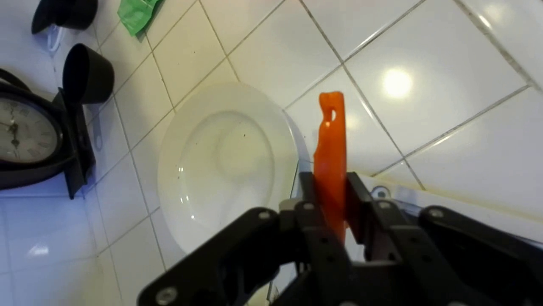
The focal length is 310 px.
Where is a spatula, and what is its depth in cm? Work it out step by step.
Location: (332, 148)
Edge pixels: (313, 166), (346, 167)
Size in the image = √((346 − 313)² + (167 − 166)²) = 33 px
Real size ≈ 1.7 cm
Distance = focal length × real size / size in the image = 310 × 1.7 / 33 = 16.0 cm
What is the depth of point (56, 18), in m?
0.578
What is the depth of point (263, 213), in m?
0.120
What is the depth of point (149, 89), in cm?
48.1
